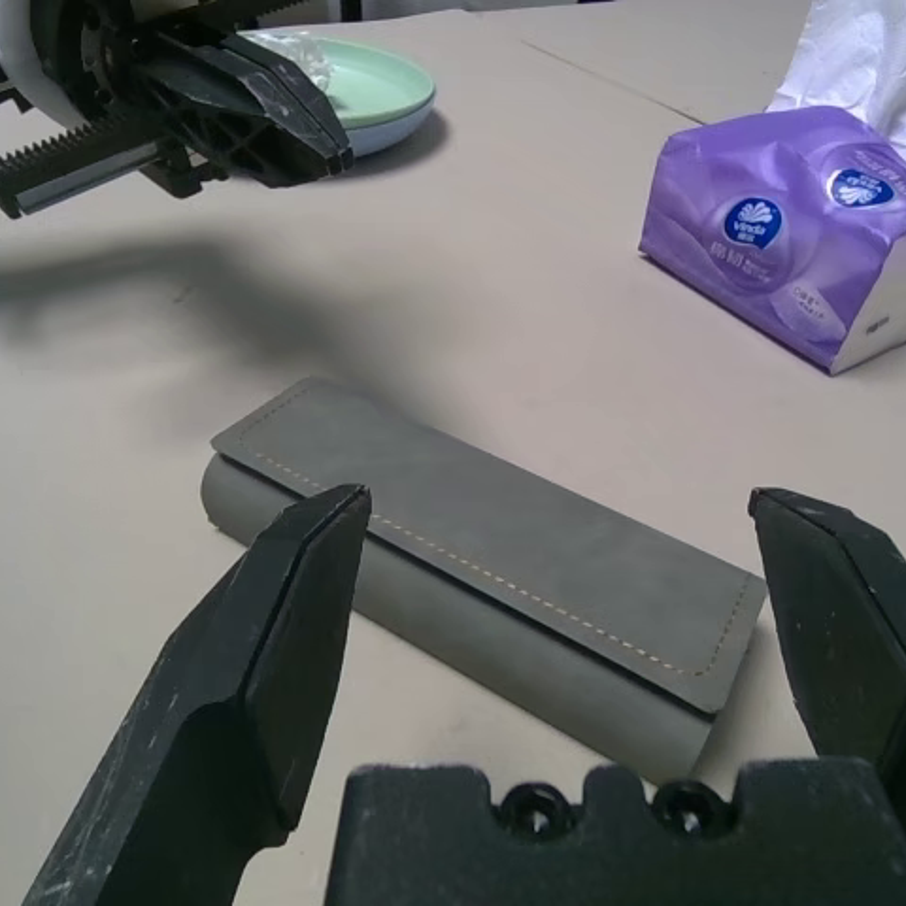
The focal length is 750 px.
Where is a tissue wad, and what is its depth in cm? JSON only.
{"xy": [789, 216], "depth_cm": 29.8}
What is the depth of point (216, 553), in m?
0.22
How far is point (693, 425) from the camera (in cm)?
27.8
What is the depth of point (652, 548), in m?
0.19
